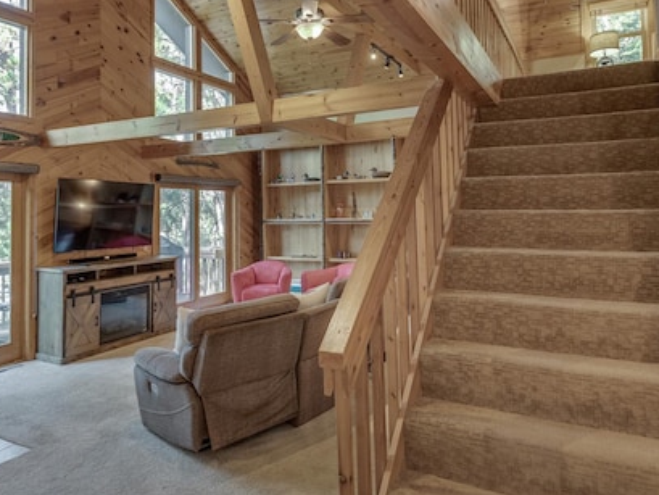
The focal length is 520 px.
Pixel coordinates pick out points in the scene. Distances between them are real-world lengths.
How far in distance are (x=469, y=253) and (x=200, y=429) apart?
1911mm

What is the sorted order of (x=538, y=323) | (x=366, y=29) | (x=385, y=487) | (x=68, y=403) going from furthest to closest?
(x=366, y=29), (x=68, y=403), (x=538, y=323), (x=385, y=487)

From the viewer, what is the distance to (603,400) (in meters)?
1.99

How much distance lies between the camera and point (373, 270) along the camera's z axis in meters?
1.82

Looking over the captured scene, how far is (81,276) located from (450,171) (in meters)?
4.12

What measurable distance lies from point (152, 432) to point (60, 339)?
231 centimetres

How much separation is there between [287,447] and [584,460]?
2.00 metres

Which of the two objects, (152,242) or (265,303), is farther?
(152,242)

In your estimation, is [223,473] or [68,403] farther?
[68,403]

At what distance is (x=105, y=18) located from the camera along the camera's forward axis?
606 cm

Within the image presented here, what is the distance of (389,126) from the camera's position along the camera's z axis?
6.62m

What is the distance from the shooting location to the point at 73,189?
557 centimetres

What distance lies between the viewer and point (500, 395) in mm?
2138

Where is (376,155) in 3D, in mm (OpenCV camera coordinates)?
(682, -1388, 7868)

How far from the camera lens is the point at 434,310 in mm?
2471

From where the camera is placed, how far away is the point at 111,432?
3482mm

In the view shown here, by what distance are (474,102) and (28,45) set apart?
474cm

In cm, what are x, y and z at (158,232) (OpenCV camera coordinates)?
(-242, -21, 711)

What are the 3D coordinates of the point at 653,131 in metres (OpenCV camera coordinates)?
(1.85, -0.67, 3.15)

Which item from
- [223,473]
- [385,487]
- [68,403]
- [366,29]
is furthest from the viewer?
[366,29]

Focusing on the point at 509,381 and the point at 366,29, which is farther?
the point at 366,29

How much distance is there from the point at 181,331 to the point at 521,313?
6.35ft

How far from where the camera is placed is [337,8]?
6473mm
